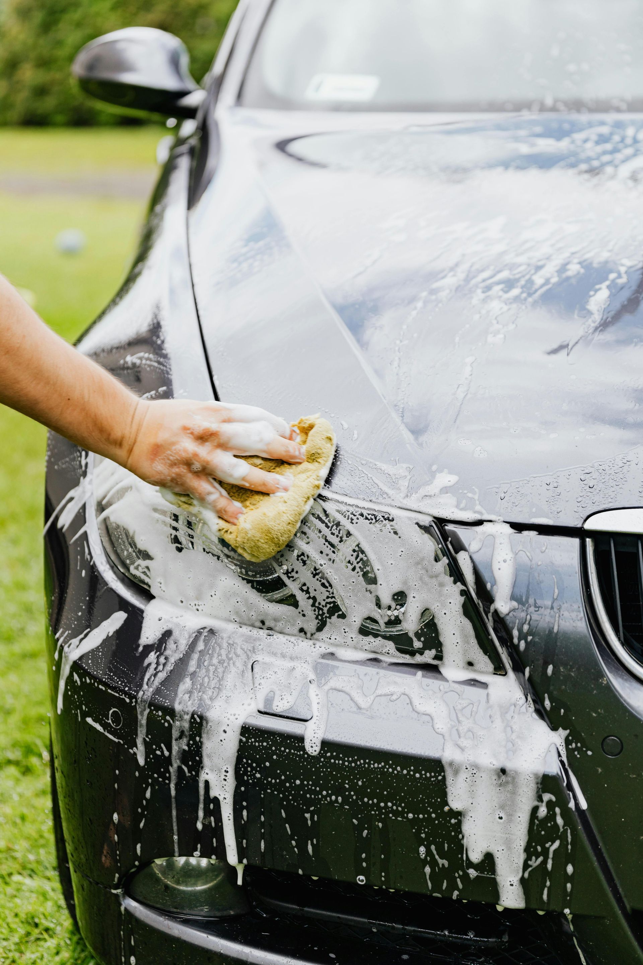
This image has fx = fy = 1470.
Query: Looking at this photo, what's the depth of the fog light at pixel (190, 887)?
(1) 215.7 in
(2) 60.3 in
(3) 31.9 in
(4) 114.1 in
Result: 2
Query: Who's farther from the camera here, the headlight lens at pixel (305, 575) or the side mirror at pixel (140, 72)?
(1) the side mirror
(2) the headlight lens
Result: 1
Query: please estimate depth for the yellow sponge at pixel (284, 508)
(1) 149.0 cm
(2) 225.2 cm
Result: 1
